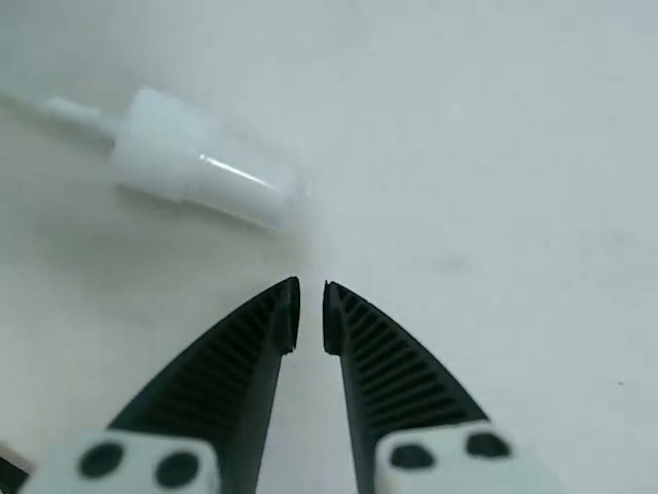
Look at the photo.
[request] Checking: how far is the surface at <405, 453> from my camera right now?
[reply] 7.8 cm
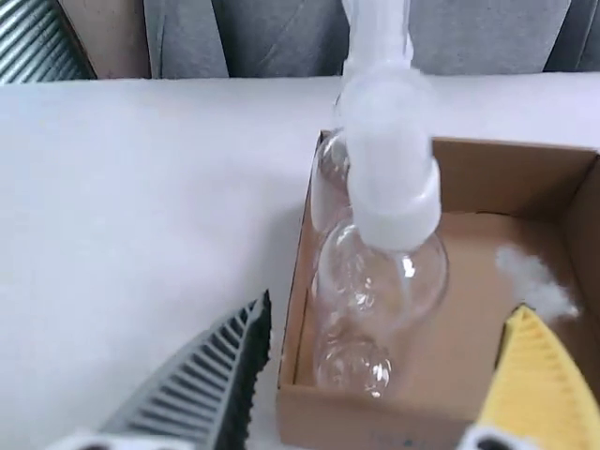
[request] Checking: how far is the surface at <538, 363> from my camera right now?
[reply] 9.0 cm
